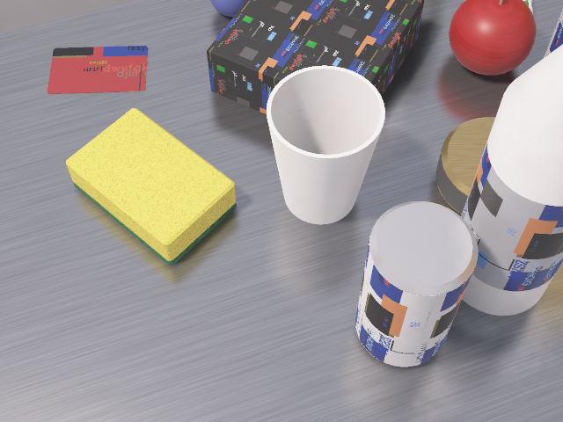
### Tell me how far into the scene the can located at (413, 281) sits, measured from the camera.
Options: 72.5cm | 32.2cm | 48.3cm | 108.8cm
48.3cm

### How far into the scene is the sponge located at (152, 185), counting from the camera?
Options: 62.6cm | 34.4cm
62.6cm

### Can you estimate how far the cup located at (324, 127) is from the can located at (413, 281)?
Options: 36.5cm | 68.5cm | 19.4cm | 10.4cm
19.4cm

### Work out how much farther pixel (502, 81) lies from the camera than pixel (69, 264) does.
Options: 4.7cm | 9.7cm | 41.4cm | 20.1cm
9.7cm

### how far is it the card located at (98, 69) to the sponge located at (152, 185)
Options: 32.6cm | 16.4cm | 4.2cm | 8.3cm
16.4cm

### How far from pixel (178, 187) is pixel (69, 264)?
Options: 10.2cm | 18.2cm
10.2cm

